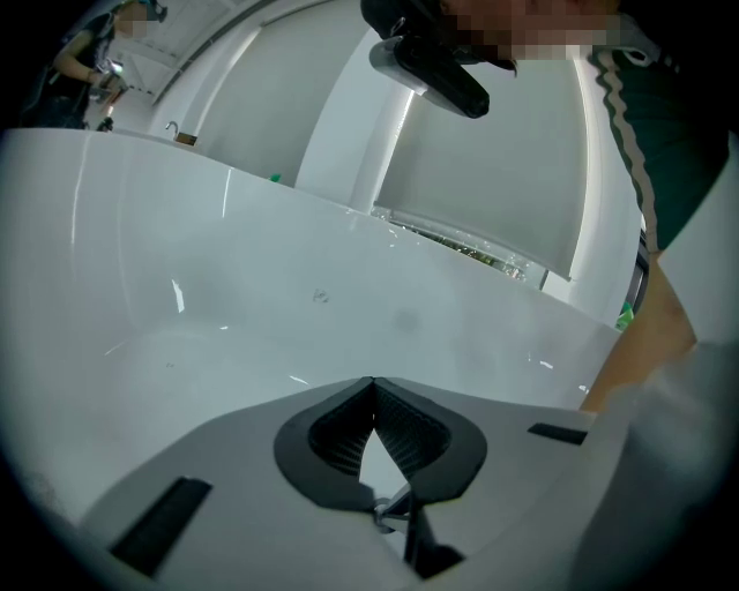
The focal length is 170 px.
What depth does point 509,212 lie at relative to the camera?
45.2cm

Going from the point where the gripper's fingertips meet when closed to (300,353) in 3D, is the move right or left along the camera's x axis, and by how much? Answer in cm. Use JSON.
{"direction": "left", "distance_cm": 18.1}

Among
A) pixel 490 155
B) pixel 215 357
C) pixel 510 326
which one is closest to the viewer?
pixel 510 326

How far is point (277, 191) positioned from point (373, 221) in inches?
12.40

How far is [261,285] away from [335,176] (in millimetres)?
370

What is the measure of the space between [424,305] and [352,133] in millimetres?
510

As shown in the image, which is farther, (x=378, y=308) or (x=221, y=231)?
(x=221, y=231)

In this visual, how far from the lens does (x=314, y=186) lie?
45.1cm

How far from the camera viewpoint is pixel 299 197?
40.9cm

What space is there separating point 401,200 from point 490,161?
1.123 feet

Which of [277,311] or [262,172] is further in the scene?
[262,172]

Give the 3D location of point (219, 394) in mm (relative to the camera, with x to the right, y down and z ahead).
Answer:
(-333, 219, 282)

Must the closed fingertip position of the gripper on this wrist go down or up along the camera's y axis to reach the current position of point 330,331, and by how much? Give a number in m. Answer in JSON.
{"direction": "down", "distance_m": 0.030}

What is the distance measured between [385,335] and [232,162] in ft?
3.965

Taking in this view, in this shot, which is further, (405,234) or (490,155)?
(490,155)

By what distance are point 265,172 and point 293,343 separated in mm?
805

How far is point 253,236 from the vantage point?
17.13 inches

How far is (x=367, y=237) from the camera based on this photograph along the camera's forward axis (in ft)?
1.196

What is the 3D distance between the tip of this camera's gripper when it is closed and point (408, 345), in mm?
260

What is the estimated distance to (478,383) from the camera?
1.049 ft

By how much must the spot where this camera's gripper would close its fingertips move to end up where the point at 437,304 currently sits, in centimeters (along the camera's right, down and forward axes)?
(12.5, -3.6, 22.7)

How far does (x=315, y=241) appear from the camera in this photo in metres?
0.394

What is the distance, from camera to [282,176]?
0.626 meters

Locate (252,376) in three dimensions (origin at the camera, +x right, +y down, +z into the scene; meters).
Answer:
(-0.297, 0.205, 0.364)

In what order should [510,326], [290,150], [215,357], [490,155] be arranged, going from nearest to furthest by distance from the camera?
[510,326]
[215,357]
[490,155]
[290,150]

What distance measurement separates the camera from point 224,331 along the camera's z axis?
420 mm

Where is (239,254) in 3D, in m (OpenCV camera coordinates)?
(-0.392, -0.123, 0.442)
